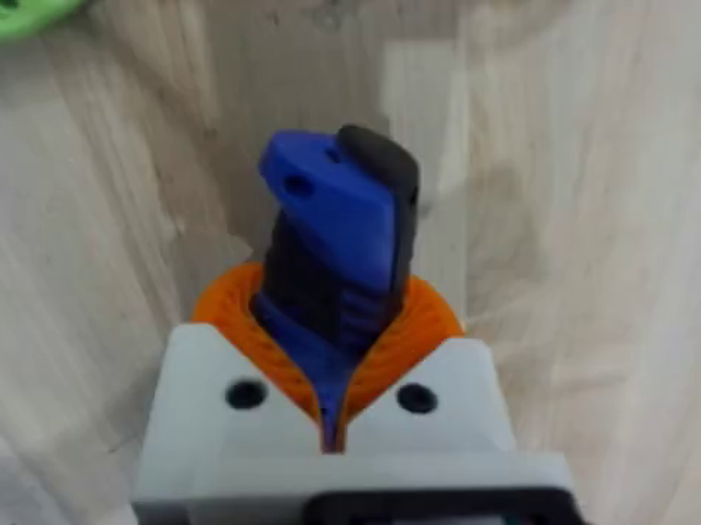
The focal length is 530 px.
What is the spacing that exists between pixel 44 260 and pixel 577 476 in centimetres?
33.5

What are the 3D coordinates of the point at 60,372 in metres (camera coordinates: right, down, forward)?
(-0.129, 0.049, 0.230)

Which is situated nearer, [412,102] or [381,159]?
[381,159]

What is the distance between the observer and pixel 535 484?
111mm

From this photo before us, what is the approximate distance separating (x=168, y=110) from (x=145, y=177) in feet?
0.088

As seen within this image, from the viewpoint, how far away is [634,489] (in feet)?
1.234

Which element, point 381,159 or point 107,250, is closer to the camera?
point 381,159

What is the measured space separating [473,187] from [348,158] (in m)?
0.079

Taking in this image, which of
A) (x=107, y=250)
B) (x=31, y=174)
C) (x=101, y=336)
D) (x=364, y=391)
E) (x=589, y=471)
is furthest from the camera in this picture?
(x=589, y=471)

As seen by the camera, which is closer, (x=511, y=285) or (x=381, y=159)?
(x=381, y=159)

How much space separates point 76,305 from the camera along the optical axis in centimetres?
21.2

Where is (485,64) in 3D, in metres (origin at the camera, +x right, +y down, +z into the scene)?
(0.047, -0.070, 0.191)

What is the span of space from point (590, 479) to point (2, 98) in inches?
15.08

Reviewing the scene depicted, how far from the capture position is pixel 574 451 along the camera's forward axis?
0.336m

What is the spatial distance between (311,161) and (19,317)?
14.7cm

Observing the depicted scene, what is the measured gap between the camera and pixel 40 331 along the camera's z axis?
0.708 feet

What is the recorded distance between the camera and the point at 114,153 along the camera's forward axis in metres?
0.181

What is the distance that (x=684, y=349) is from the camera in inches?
11.78

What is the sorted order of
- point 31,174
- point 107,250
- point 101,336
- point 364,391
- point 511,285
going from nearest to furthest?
point 364,391 < point 31,174 < point 107,250 < point 101,336 < point 511,285

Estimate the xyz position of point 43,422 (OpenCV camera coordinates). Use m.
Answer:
(-0.146, 0.076, 0.245)

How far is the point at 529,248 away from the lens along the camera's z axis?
240 mm

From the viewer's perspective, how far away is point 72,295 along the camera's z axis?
0.209 metres

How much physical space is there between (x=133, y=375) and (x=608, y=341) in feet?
0.772
